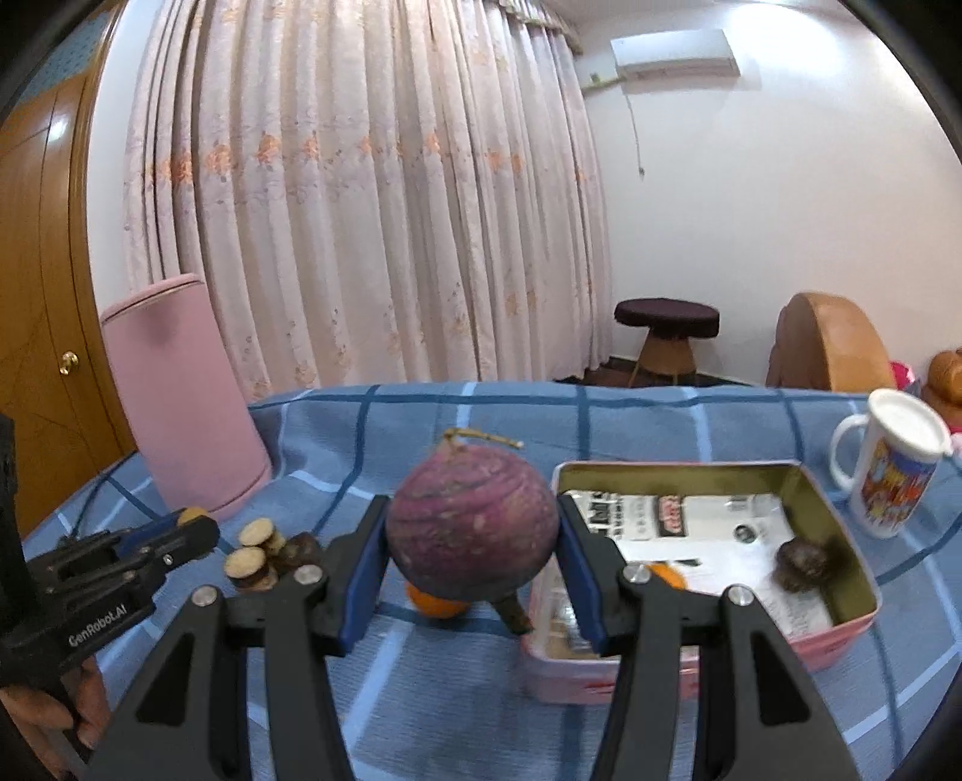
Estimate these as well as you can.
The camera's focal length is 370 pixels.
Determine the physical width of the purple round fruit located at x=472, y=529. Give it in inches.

1.7 inches

